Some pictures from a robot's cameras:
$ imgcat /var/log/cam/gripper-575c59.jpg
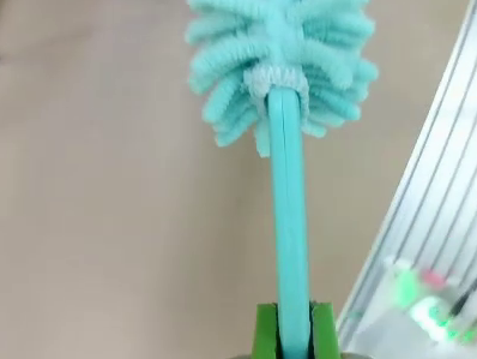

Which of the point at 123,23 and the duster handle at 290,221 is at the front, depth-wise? The duster handle at 290,221.
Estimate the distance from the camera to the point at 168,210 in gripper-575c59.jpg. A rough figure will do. 38 centimeters.
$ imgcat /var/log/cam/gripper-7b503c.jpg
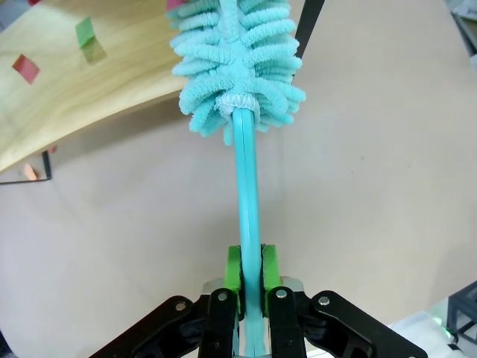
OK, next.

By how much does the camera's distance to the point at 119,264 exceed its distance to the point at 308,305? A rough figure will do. 29 centimeters.
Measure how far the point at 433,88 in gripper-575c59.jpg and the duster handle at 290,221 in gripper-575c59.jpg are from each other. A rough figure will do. 31 centimeters.
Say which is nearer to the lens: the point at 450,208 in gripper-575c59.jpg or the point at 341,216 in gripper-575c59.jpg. The point at 341,216 in gripper-575c59.jpg.
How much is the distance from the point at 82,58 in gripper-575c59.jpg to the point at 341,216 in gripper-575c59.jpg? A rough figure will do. 27 centimeters.
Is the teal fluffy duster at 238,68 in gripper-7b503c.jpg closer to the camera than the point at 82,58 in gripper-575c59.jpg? Yes.
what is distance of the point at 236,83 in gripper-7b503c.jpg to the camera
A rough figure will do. 12 centimeters.
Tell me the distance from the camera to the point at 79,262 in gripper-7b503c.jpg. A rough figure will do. 39 centimeters.
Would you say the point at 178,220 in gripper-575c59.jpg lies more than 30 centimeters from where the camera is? Yes.
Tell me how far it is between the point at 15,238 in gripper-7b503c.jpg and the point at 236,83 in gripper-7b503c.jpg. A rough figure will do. 55 centimeters.
